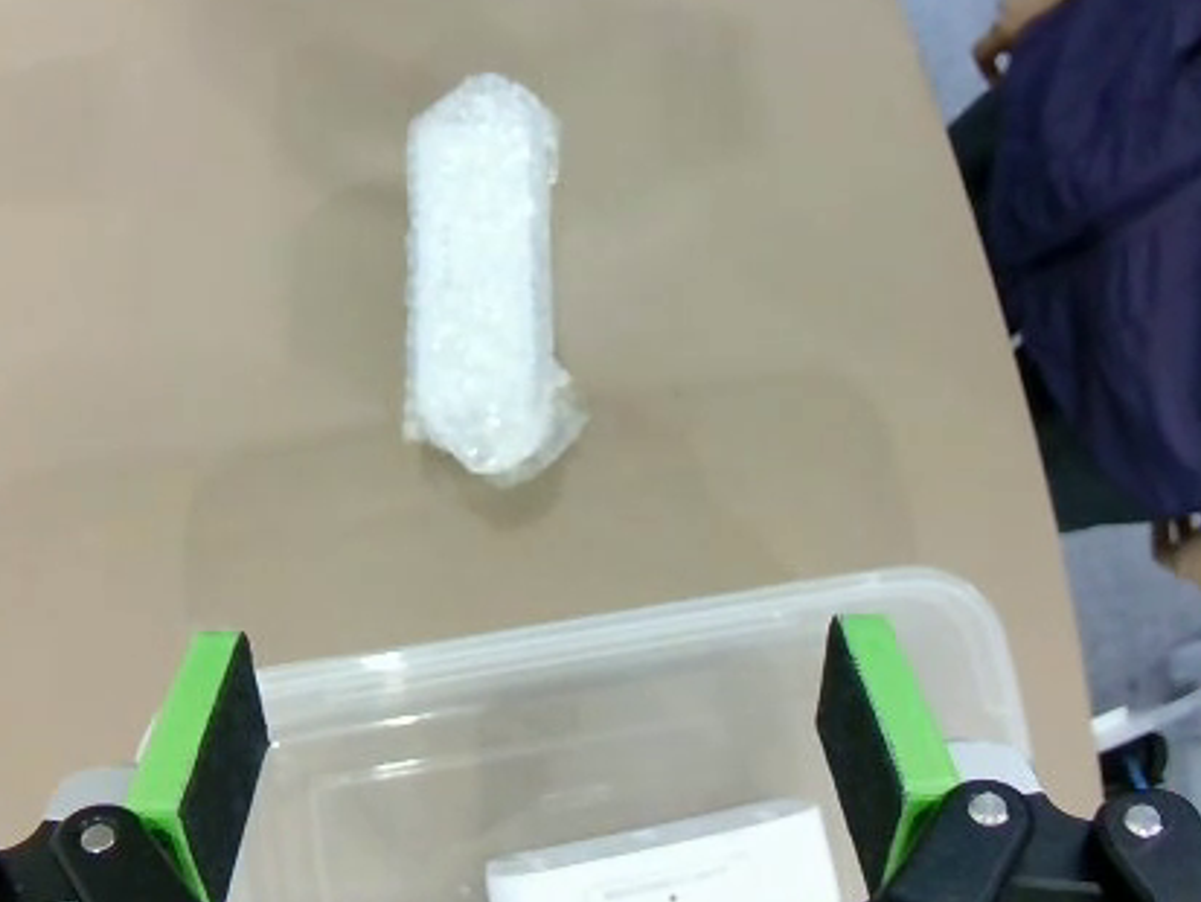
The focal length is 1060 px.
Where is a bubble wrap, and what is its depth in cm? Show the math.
Pixel: (487, 385)
Edge pixels: (407, 279), (549, 281)
Size in pixels = sqrt((549 - 407)^2 + (281 - 279)^2) = 142 px
Actual size: about 5.9 cm
Distance from the camera = focal length * actual size / size in pixels = 1060 * 5.9 / 142 = 44.0 cm
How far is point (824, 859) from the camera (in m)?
0.371
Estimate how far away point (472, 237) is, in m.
0.435
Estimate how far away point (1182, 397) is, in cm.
54.3
